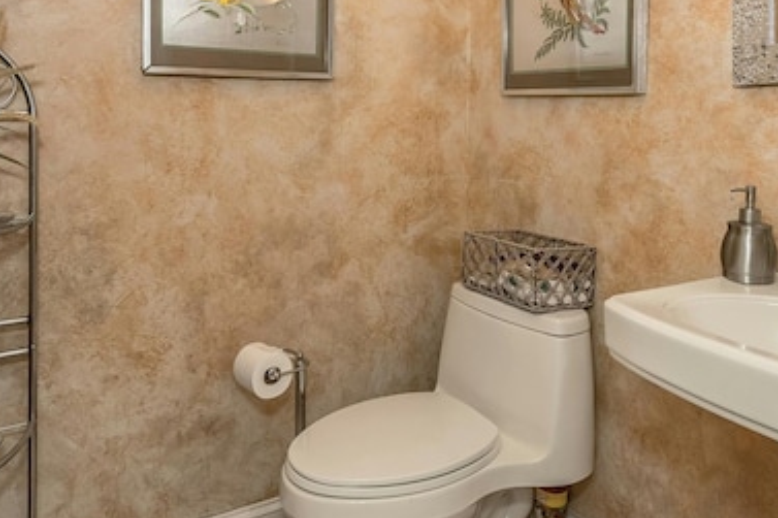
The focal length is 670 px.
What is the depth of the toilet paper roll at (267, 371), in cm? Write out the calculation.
Edge pixels: (232, 368), (295, 368)
True size ~ 15.0 cm
Size in pixels = 295 - 232 = 63 px
Depth = focal length * true size / size in pixels = 670 * 15.0 / 63 = 159.5 cm
